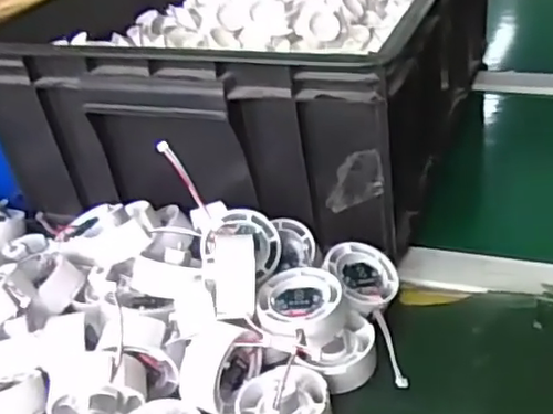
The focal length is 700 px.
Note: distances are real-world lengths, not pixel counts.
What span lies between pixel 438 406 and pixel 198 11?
0.453 meters

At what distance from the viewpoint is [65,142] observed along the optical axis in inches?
23.30

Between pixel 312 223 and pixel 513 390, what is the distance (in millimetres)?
191

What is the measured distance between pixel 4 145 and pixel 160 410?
30.1 cm

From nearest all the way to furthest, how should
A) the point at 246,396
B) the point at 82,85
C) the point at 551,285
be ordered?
the point at 246,396 → the point at 551,285 → the point at 82,85

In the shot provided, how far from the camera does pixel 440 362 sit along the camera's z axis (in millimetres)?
442

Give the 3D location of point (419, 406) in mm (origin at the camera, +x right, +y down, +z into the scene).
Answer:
(88, 123, 419)

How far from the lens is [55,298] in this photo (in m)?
0.524

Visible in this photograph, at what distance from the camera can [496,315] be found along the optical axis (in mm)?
463

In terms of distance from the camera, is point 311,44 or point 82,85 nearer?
point 82,85

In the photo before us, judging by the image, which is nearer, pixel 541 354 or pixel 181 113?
pixel 541 354

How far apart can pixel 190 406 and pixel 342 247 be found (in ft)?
0.488

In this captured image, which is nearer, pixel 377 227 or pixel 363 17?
pixel 377 227

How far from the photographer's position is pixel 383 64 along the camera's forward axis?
43.8 centimetres

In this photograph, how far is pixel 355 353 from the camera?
0.443 metres

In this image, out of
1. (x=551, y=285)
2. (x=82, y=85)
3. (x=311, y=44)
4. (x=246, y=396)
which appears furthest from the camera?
(x=311, y=44)

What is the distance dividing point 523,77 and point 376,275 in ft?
1.297

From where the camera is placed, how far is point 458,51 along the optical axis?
2.362 ft

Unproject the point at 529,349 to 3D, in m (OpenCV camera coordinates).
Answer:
(0.164, 0.092, 0.435)

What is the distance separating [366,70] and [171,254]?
193 millimetres

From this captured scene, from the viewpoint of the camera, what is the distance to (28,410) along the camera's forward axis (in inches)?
17.75

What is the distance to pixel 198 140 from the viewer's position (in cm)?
56.5

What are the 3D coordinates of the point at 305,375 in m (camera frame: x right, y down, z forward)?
(0.019, 0.104, 0.428)
